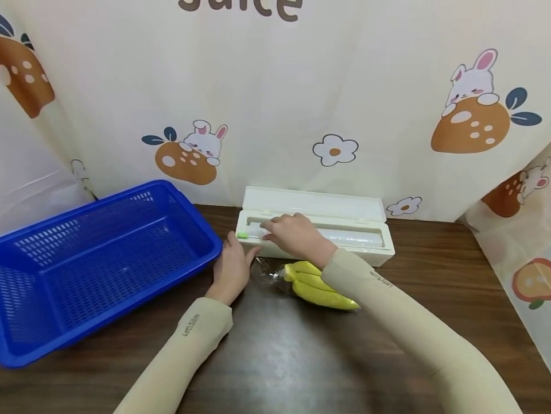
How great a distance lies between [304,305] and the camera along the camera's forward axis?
0.544 meters

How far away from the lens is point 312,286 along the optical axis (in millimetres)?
536

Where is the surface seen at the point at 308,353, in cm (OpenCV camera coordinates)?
(6.0, 29.6, 48.4)

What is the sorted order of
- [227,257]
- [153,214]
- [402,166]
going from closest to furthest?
[227,257] → [402,166] → [153,214]

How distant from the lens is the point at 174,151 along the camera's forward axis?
0.546 meters

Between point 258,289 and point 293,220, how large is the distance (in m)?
0.193

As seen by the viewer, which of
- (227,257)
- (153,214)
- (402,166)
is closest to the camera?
(227,257)

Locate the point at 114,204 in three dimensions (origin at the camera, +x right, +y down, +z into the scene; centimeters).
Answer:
(-34.2, -0.6, 57.2)

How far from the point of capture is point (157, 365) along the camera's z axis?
0.359 m

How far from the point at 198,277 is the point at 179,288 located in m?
0.045

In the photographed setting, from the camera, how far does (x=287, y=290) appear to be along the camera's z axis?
0.560 meters

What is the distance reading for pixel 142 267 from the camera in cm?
57.0

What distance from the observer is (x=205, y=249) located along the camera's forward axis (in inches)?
21.25

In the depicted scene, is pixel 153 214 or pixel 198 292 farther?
pixel 153 214

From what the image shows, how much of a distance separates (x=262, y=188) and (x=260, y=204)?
0.046 m

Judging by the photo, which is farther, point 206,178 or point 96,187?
point 96,187

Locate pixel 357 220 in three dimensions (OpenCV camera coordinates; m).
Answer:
(0.190, 0.035, 0.614)

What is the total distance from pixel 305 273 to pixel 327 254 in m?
0.130

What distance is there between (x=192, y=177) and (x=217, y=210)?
260 mm

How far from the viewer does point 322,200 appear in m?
0.640

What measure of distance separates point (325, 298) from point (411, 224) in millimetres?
384

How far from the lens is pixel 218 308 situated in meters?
0.415
